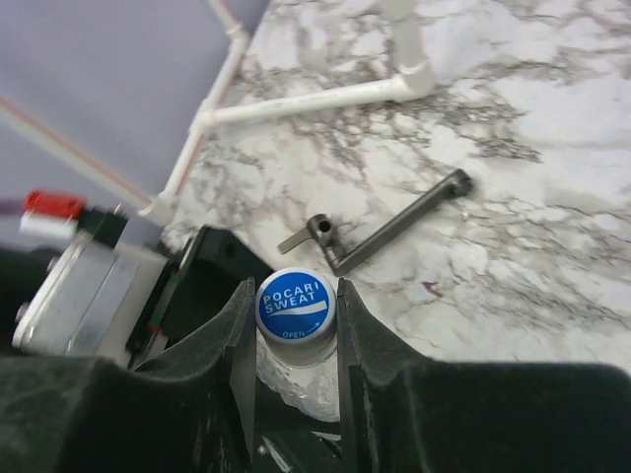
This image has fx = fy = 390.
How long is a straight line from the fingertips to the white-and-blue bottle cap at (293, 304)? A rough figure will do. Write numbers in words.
Twenty-two millimetres.
